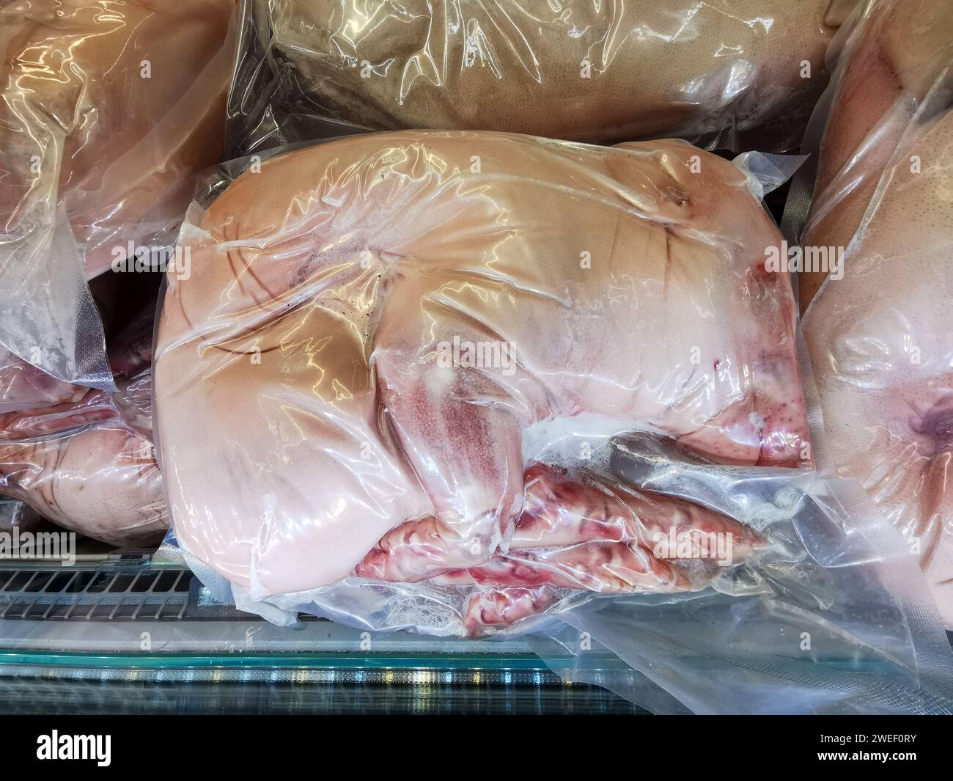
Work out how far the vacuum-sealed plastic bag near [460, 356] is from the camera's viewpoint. 44.7 cm
